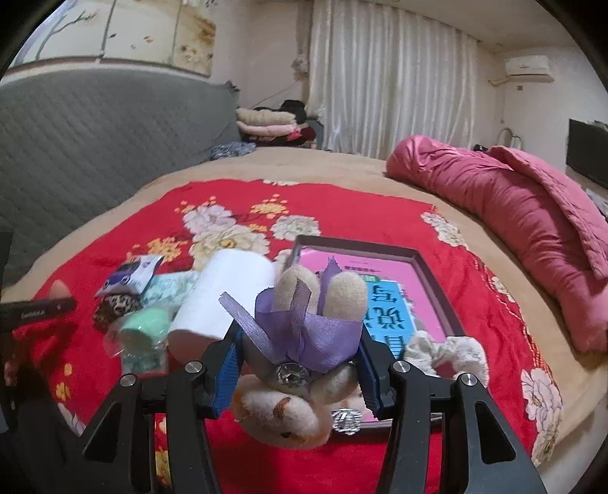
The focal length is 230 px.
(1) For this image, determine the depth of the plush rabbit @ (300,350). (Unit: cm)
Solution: 9
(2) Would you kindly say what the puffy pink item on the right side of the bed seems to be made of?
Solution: It seems to be made of soft, padded fabric with a slight sheen.
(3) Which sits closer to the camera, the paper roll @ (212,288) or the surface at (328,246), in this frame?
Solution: paper roll @ (212,288)
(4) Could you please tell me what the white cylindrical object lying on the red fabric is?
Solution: It is a roll of white paper.
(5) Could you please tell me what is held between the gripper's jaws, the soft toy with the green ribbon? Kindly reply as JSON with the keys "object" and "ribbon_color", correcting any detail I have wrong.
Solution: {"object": "soft toy", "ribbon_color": "purple, not green"}
